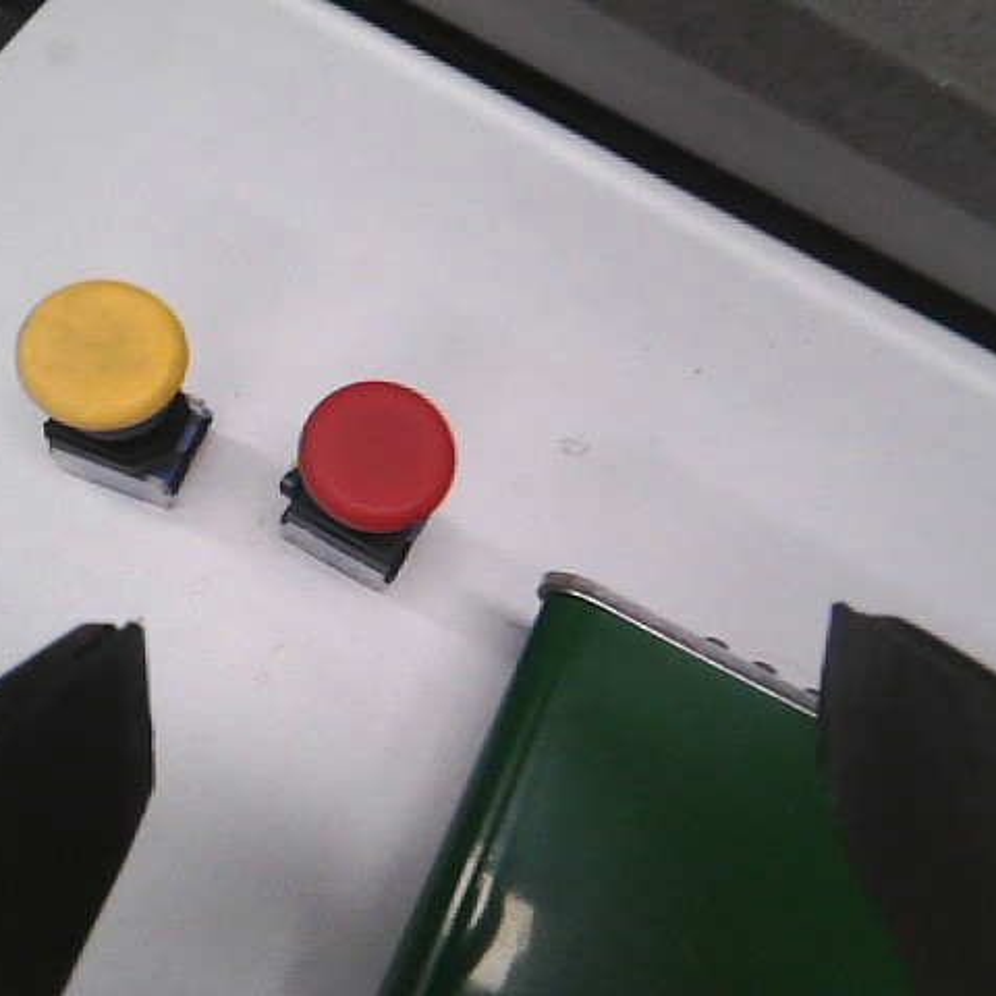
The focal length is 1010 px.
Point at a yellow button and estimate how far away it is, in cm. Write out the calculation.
Position in the image: (102, 347)
Edges: (102, 281), (102, 430)
Size in pixels = 430 - 281 = 149 px
Physical size ~ 3.8 cm
Depth = focal length * physical size / size in pixels = 1010 * 3.8 / 149 = 25.8 cm
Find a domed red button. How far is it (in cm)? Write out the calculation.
Position in the image: (374, 447)
Edges: (299, 457), (453, 457)
Size in pixels = 453 - 299 = 154 px
Physical size ~ 3.7 cm
Depth = focal length * physical size / size in pixels = 1010 * 3.7 / 154 = 24.3 cm
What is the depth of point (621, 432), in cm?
34.4
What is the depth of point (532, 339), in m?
0.350
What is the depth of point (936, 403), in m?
0.376
